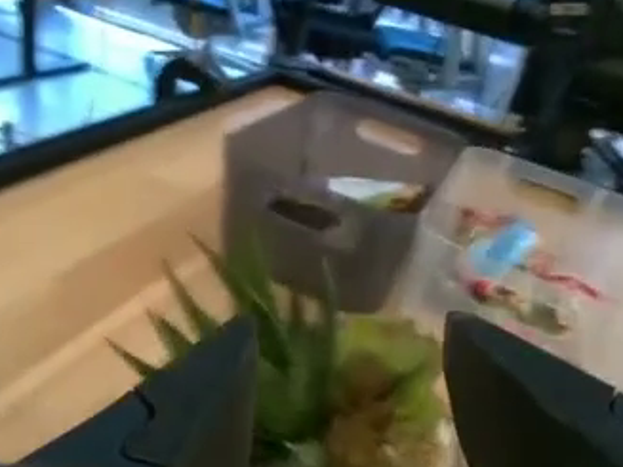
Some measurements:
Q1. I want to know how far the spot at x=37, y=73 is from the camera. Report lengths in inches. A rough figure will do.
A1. Approx. 125 inches.

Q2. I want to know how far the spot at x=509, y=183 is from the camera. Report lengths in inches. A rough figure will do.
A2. Approx. 28 inches.

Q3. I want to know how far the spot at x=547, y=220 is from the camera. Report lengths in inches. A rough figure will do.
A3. Approx. 25 inches.

